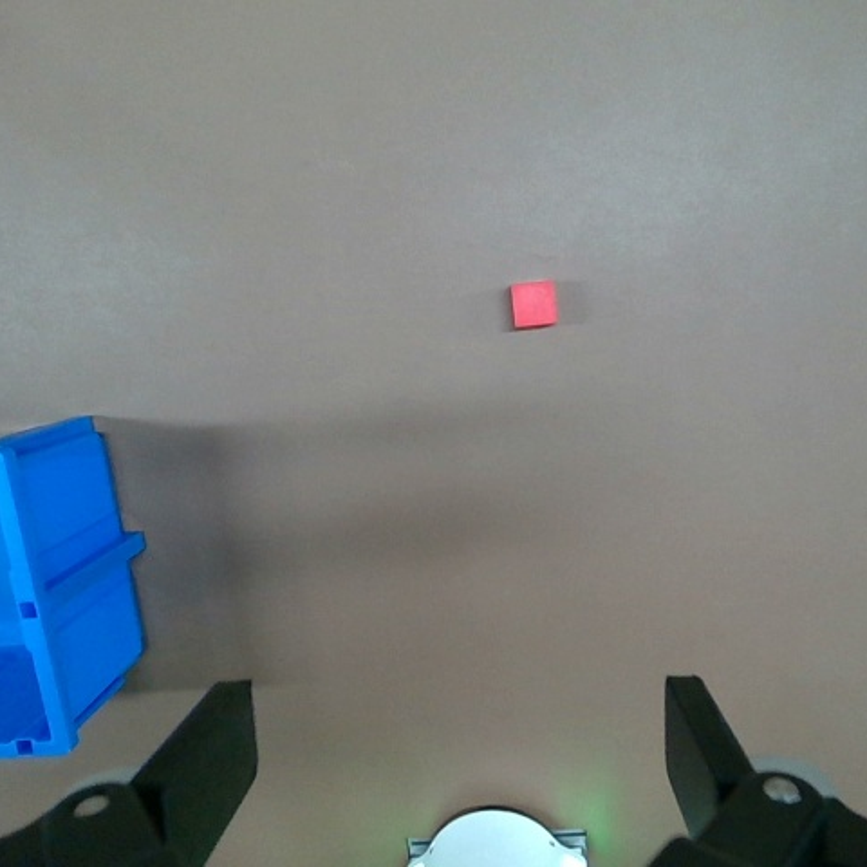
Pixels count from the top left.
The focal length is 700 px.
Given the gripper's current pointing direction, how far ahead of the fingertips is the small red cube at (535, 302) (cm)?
42.5cm
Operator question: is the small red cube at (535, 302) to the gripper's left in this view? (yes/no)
No
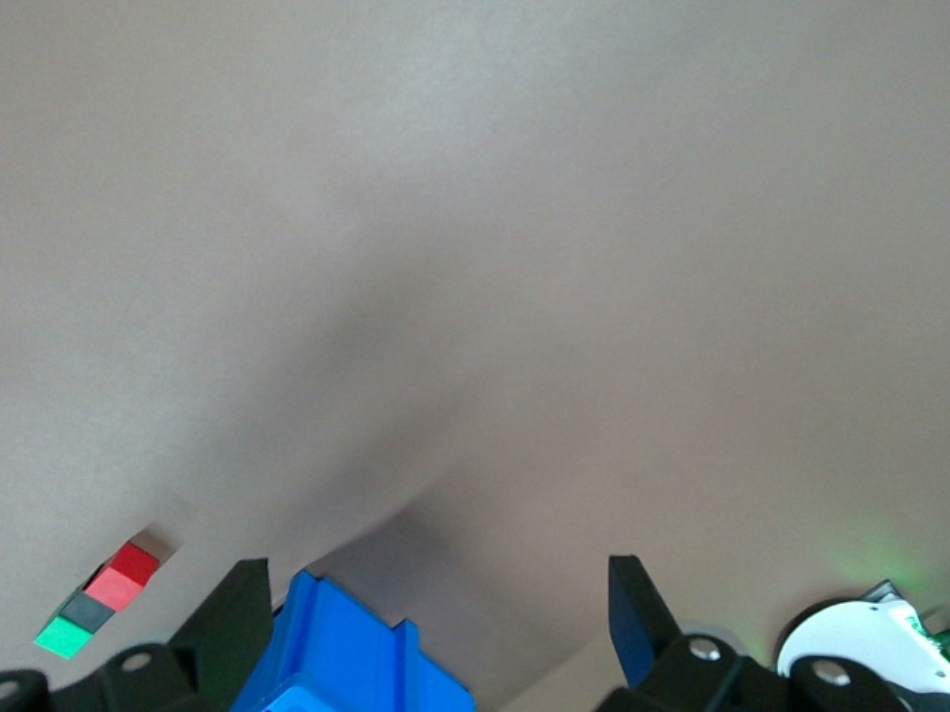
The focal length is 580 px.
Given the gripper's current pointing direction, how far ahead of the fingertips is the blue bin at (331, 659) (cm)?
28.3cm
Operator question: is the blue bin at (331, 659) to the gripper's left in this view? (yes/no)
Yes
